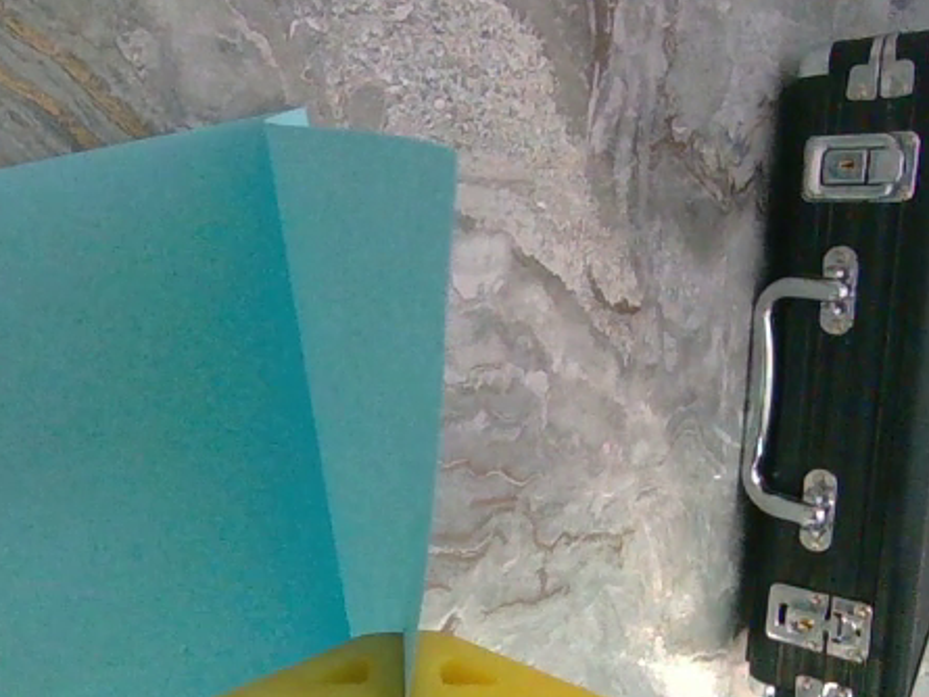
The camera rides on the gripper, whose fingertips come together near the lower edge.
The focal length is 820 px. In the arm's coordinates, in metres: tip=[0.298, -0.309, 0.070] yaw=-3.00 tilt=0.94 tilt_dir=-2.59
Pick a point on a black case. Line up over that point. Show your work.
Black case: at (859, 349)
Spot straight below the gripper: (148, 577)
Offset right in the image ~ 0.310 m
Offset up in the image ~ 0.013 m
Image right, in the arm's axes = (cos(yaw), sin(yaw)) = (cos(-3.00), sin(-3.00)) = (-0.990, -0.141)
Image up, in the arm's axes = (-sin(yaw), cos(yaw)) = (0.141, -0.990)
Move = offset right * image right + offset up * image up = 0.310 * (-0.990, -0.141) + 0.013 * (0.141, -0.990) = (-0.305, -0.057) m
Target = tip + move = (0.298, -0.309) + (-0.305, -0.057) = (-0.007, -0.366) m
Length of the move = sqrt((-0.305)**2 + (-0.057)**2) = 0.310 m
Already lined up (within 0.02 m)? 0.310 >= 0.02, so no
